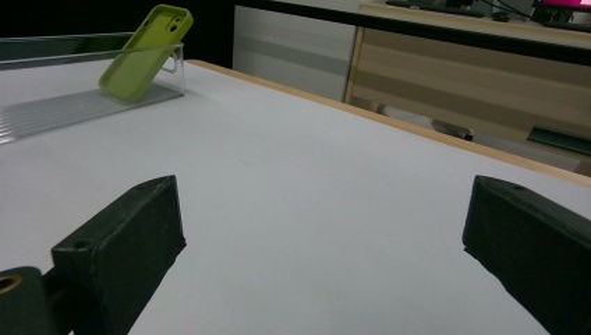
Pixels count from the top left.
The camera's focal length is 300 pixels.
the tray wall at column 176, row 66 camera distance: 42.2 cm
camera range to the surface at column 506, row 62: 114.0 cm
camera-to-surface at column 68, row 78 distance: 32.4 cm
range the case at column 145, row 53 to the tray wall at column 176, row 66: 4.8 cm
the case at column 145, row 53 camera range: 38.0 cm
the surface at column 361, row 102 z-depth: 168.9 cm
